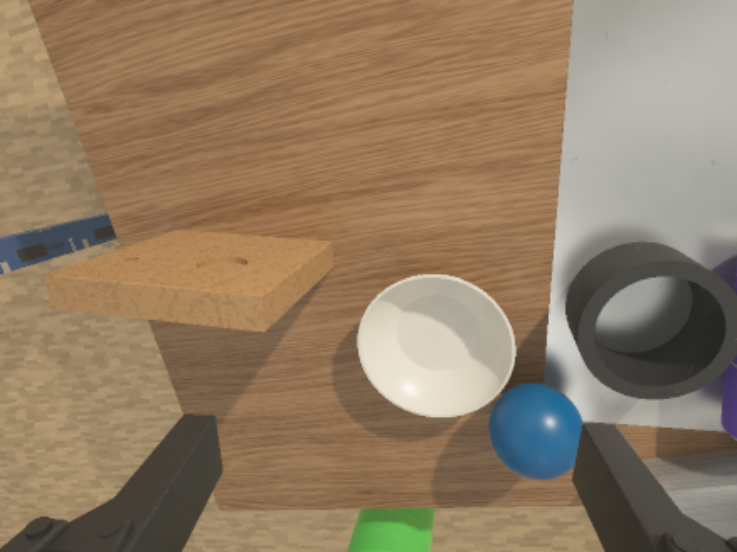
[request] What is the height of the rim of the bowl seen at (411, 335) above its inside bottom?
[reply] 2.7 centimetres
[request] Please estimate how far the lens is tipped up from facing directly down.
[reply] 23°
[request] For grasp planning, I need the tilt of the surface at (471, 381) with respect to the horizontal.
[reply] 42°
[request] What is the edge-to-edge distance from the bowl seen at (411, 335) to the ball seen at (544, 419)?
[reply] 0.5 centimetres
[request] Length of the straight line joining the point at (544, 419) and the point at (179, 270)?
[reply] 25.7 centimetres
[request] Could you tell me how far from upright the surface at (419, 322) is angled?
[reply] 90°
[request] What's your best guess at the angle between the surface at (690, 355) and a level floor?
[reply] 90°
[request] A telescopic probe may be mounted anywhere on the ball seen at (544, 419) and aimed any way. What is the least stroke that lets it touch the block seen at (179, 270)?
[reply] 16.1 centimetres
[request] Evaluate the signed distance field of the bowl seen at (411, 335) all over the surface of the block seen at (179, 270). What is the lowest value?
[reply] 4.0 centimetres
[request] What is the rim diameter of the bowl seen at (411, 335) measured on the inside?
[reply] 11.3 centimetres
